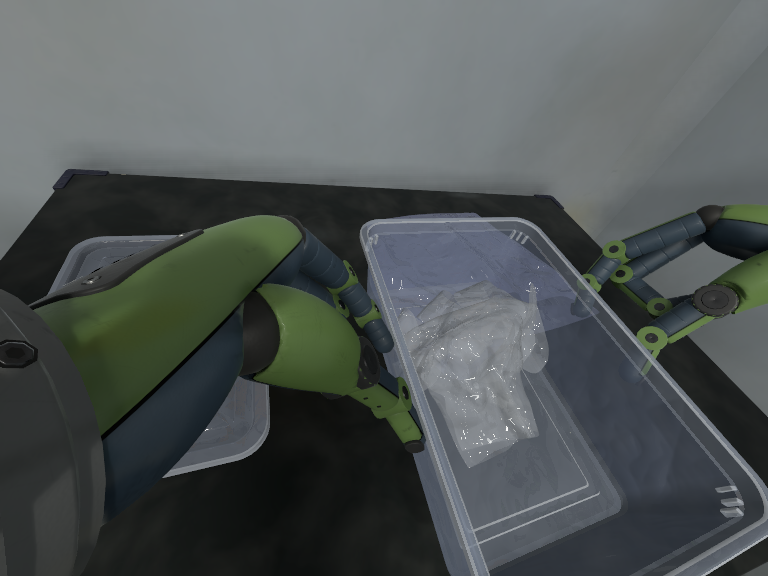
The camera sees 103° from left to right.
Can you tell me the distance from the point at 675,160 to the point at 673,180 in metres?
0.036

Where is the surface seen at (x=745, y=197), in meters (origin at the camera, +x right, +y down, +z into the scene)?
(0.579, -0.145, 0.492)

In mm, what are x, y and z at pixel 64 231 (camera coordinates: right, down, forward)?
(-350, -62, 337)

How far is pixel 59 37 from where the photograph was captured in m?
0.327

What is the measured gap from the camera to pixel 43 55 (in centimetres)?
33.4

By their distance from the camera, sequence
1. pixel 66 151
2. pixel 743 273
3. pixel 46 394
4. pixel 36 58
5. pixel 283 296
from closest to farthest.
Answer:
pixel 46 394
pixel 283 296
pixel 743 273
pixel 36 58
pixel 66 151

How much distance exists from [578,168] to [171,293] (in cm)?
75.3

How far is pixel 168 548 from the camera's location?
0.192 m

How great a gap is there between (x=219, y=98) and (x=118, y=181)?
0.174m

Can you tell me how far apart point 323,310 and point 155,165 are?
0.501 metres

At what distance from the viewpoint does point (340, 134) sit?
1.534 feet

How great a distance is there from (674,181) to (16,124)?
1.016 meters

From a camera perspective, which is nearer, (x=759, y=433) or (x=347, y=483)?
(x=347, y=483)

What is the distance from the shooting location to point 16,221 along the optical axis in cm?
45.7

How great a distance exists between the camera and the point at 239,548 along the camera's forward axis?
0.650ft

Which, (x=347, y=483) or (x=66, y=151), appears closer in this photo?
(x=347, y=483)

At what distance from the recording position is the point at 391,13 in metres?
0.373

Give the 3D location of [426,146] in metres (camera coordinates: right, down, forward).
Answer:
(0.071, -0.236, 0.514)

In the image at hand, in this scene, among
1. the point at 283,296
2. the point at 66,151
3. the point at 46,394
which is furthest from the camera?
the point at 66,151

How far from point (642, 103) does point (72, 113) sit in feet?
2.833

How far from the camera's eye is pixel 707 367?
392 millimetres

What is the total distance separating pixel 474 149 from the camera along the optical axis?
53.8 cm
